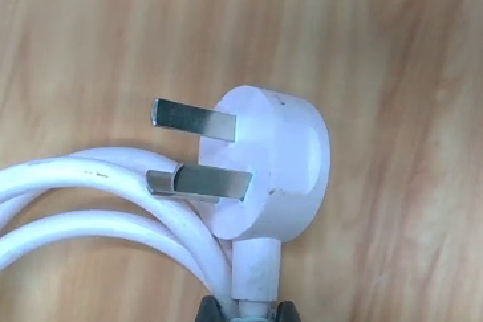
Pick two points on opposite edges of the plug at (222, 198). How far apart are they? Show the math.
Real size ≈ 3.7 cm
Edges: (154, 193), (318, 206)
Size in pixels = √((318 - 154)² + (206 - 193)²) = 165 px
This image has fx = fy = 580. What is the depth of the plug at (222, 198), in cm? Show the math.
Depth = focal length · real size / size in pixels = 580 · 3.7 / 165 = 13.0 cm
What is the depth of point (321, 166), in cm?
12.8
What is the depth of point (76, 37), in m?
0.177
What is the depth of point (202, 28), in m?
0.168
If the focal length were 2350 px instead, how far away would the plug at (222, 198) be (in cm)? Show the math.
Depth = focal length · real size / size in pixels = 2350 · 3.7 / 165 = 52.7 cm
